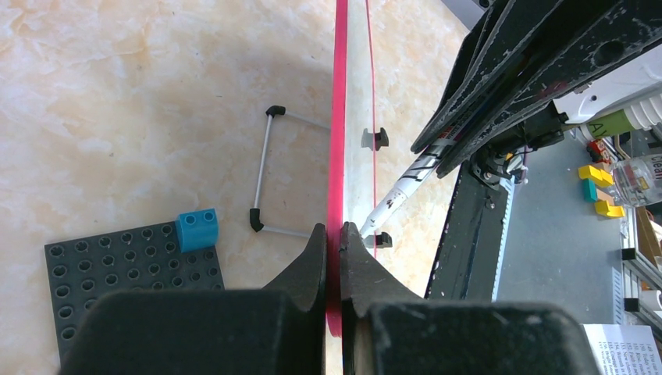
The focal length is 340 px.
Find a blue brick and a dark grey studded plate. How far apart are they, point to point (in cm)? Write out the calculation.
Blue brick: pixel (196, 223), depth ≈ 29.7 cm
Dark grey studded plate: pixel (125, 259), depth ≈ 28.7 cm
Offset across the image ≈ 6.6 cm
Depth offset = 29.7 − 28.7 = 1.0 cm
Distance = √(offset across the image² + depth offset²) = √(6.6² + 1.0²) = 6.7 cm
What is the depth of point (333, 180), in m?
0.145
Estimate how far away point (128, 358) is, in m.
0.031
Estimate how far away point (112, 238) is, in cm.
28.7
